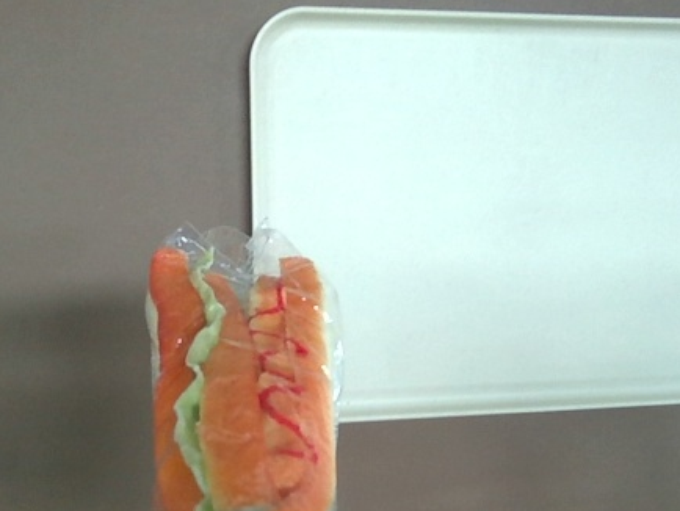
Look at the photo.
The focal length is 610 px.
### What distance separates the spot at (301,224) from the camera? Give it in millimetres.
401

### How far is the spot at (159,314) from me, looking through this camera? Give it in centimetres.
14.6

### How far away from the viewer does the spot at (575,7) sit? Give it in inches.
16.7

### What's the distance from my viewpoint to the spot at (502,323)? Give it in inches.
17.2

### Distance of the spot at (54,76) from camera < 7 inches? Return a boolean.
false

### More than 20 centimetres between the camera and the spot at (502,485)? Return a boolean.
true

